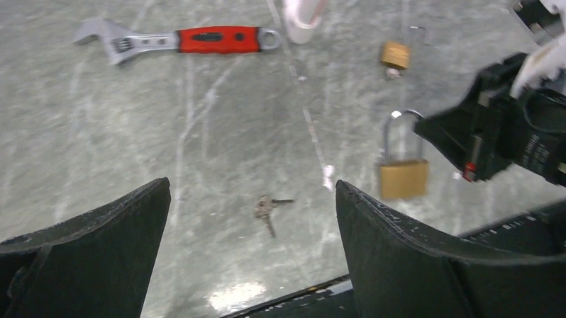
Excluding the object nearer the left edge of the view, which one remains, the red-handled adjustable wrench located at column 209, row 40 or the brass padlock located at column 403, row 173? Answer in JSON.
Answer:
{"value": "the brass padlock"}
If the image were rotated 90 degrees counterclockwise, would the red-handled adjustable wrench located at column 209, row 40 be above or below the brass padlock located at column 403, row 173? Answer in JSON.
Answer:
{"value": "below"}
